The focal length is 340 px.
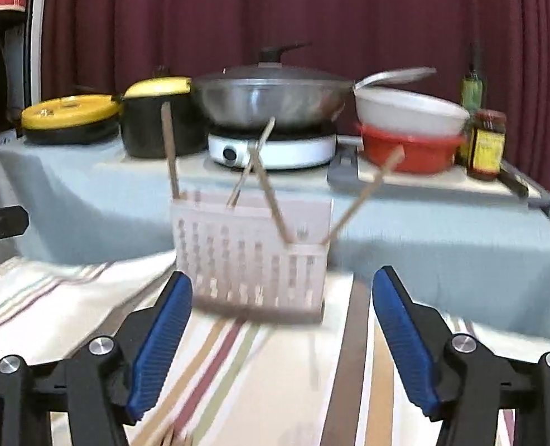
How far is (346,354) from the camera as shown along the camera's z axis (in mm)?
360

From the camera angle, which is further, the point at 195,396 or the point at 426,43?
the point at 426,43

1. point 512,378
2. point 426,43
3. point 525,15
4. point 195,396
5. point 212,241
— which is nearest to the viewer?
point 512,378

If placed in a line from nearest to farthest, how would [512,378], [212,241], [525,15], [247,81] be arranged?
[512,378] < [212,241] < [247,81] < [525,15]

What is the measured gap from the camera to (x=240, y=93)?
51.1cm

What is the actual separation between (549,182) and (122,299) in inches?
38.07

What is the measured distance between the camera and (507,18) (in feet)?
1.900

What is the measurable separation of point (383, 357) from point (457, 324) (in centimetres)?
15.3

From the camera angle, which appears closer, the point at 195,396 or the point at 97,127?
the point at 195,396

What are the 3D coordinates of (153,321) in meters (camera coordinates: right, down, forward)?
(-0.037, 0.031, 0.098)

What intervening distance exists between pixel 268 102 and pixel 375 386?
429 mm

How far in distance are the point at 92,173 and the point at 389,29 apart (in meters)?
0.849

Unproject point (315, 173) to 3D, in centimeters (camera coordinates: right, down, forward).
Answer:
(7.3, -8.8, 60.4)

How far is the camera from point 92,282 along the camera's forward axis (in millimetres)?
493

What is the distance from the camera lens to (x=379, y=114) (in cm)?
52.7

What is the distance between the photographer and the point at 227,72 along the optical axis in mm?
585

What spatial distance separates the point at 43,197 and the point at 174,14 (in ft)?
2.359

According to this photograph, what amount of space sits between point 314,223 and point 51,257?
0.698 meters

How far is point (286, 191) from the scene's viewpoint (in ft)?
1.852

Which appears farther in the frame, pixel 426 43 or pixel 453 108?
pixel 426 43

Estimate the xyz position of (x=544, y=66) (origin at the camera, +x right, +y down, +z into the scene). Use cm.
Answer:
(65.5, -36.1, 56.8)

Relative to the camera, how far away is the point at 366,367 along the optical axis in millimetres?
341

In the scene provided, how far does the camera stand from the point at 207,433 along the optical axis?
0.859 feet
